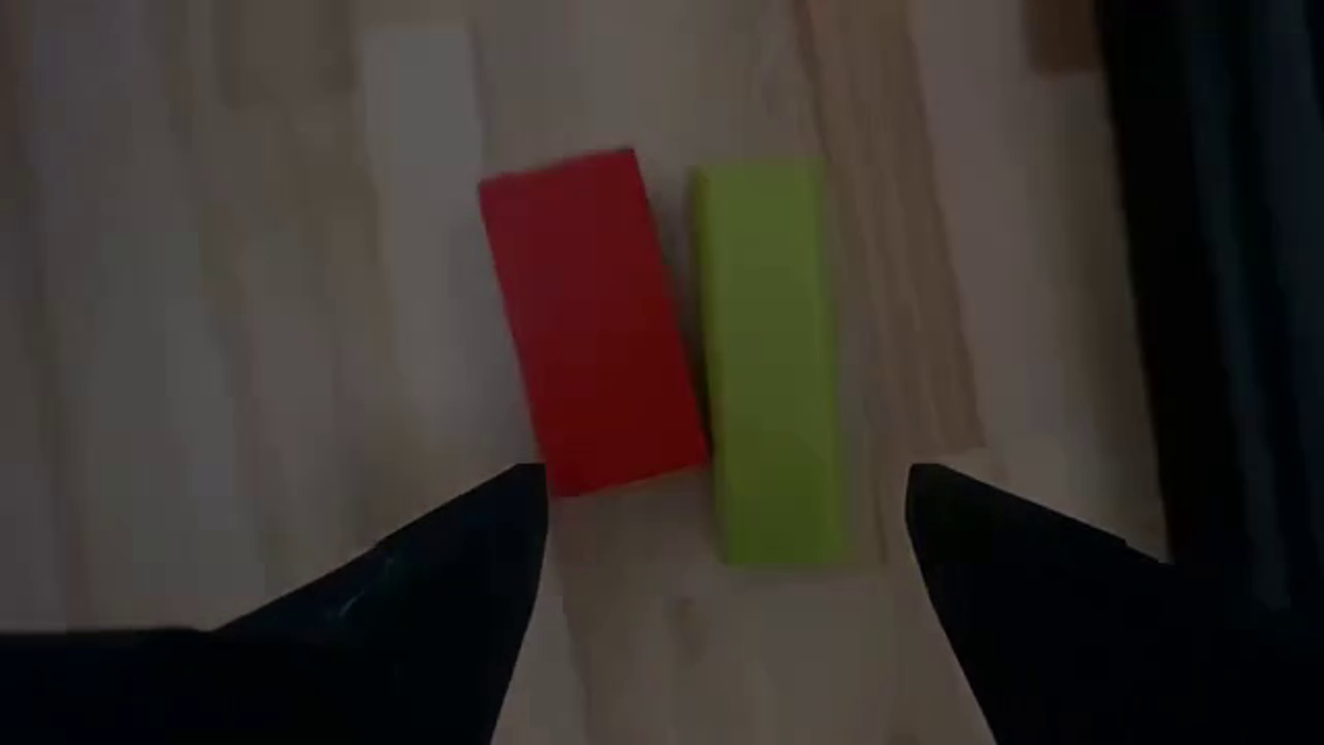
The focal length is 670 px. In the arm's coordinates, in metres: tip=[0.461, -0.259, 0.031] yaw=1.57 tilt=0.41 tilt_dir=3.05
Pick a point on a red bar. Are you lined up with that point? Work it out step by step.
Red bar: pixel (594, 323)
Where the gripper would land: (721, 478)
Error right in the image ≈ -0.023 m
Error up in the image ≈ 0.028 m
Image right, in the arm's axes = (cos(yaw), sin(yaw)) = (cos(1.57), sin(1.57)) = (0.001, 1.000)
Image up, in the arm's axes = (-sin(yaw), cos(yaw)) = (-1.000, 0.001)
Move = error right * image right + error up * image up = -0.023 * (0.001, 1.000) + 0.028 * (-1.000, 0.001) = (-0.028, -0.023) m
Target = tip + move = (0.461, -0.259) + (-0.028, -0.023) = (0.433, -0.282) m
Length of the move = sqrt((-0.028)^2 + (-0.023)^2) = 0.036 m
Lined up (within 0.02 m)? 0.036 >= 0.02, so no
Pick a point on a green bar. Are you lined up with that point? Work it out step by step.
Green bar: pixel (772, 356)
Where the gripper would land: (721, 478)
Error right in the image ≈ 0.010 m
Error up in the image ≈ 0.023 m
Image right, in the arm's axes = (cos(yaw), sin(yaw)) = (cos(1.57), sin(1.57)) = (0.001, 1.000)
Image up, in the arm's axes = (-sin(yaw), cos(yaw)) = (-1.000, 0.001)
Move = error right * image right + error up * image up = 0.010 * (0.001, 1.000) + 0.023 * (-1.000, 0.001) = (-0.023, 0.010) m
Target = tip + move = (0.461, -0.259) + (-0.023, 0.010) = (0.438, -0.249) m
Length of the move = sqrt((-0.023)^2 + 0.010^2) = 0.025 m
Lined up (within 0.02 m)? 0.025 >= 0.02, so no
